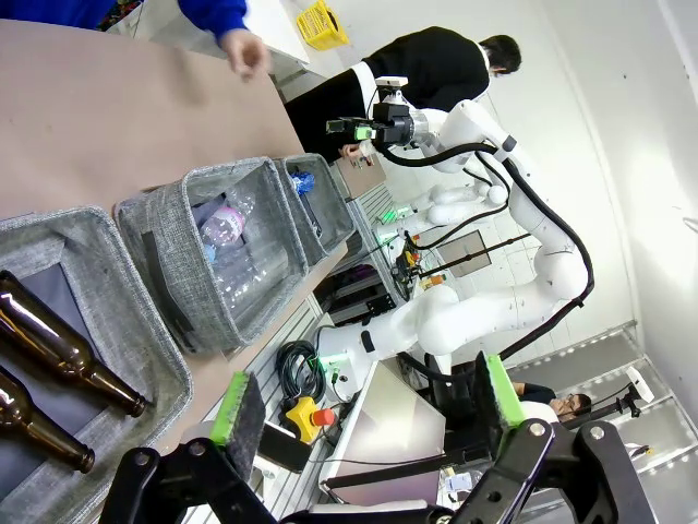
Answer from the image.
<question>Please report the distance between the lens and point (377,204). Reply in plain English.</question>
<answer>It's 242 cm away.</answer>
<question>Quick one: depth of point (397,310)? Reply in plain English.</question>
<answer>Approximately 101 cm.</answer>
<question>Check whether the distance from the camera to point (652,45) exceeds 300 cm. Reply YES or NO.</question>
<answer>NO.</answer>
